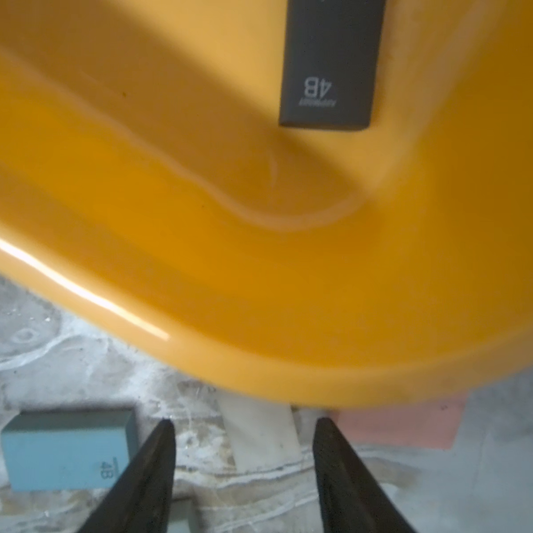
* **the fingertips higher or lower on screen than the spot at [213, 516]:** higher
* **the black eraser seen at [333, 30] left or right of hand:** right
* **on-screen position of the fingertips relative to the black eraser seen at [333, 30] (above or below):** below
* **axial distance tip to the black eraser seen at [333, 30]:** 0.033 m
